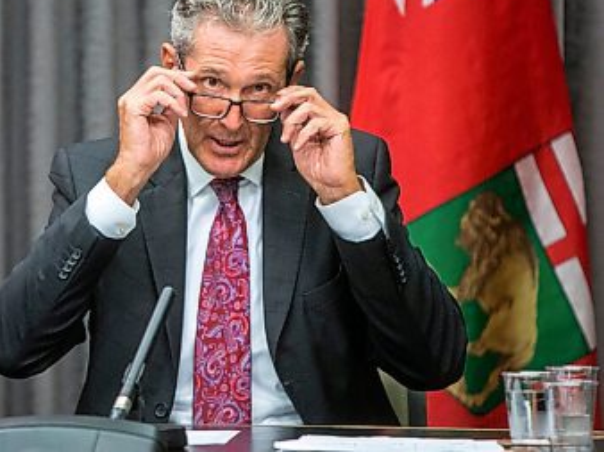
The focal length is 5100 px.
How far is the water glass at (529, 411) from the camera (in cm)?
641.4
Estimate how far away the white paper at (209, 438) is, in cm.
654.6
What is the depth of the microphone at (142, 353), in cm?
626.9
